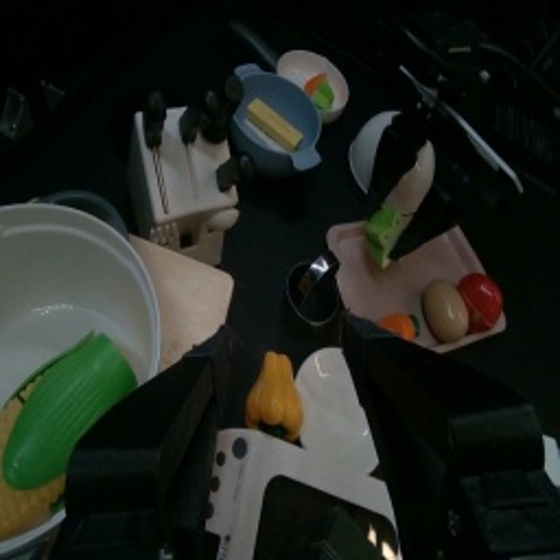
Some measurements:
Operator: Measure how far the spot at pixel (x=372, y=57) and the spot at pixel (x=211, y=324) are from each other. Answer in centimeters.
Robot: 59.6 cm.
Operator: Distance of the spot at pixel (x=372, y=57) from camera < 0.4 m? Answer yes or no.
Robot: No.
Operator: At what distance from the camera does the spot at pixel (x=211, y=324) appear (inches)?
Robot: 11.8 in.
